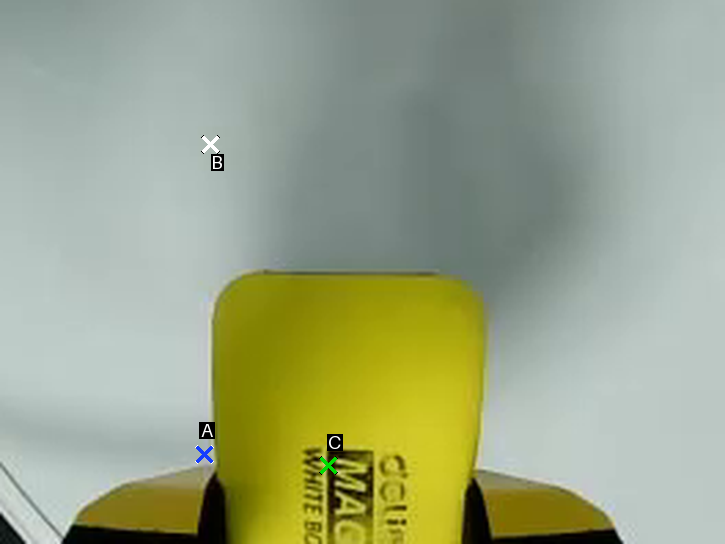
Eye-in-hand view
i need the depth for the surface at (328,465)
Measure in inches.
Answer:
Estimated at 3.6 inches.
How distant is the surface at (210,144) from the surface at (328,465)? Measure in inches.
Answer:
4.4 inches or so.
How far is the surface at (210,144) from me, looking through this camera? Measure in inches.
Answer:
Roughly 6.7 inches.
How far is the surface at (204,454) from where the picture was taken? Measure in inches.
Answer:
Roughly 7.0 inches from the viewpoint.
